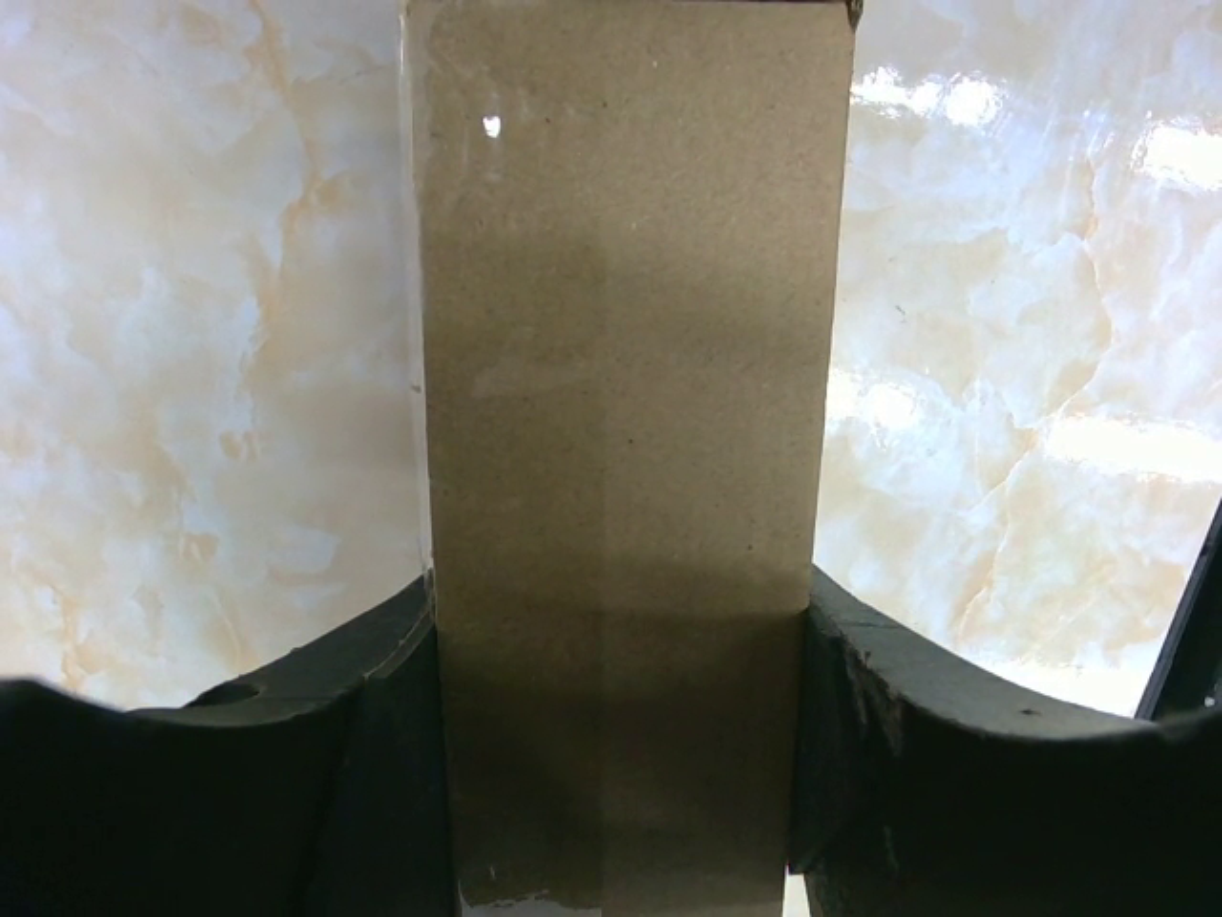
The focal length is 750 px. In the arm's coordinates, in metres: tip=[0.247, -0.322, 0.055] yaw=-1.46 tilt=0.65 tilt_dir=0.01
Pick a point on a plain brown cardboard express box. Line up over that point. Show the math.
Plain brown cardboard express box: at (631, 161)
Going straight down, the gripper lands at: (625, 555)
Gap right in the picture ≈ -0.002 m
Gap up in the picture ≈ 0.066 m
Picture right, in the arm's axes = (cos(yaw), sin(yaw)) = (cos(-1.46), sin(-1.46)) = (0.111, -0.994)
Picture up, in the arm's axes = (-sin(yaw), cos(yaw)) = (0.994, 0.111)
Move = gap right · picture right + gap up · picture up = -0.002 · (0.111, -0.994) + 0.066 · (0.994, 0.111) = (0.065, 0.009) m
Target = tip + move = (0.247, -0.322) + (0.065, 0.009) = (0.312, -0.313) m
Distance to move = √(0.065² + 0.009²) = 0.066 m
Already lined up (within 0.02 m)? 0.066 ≥ 0.02, so no
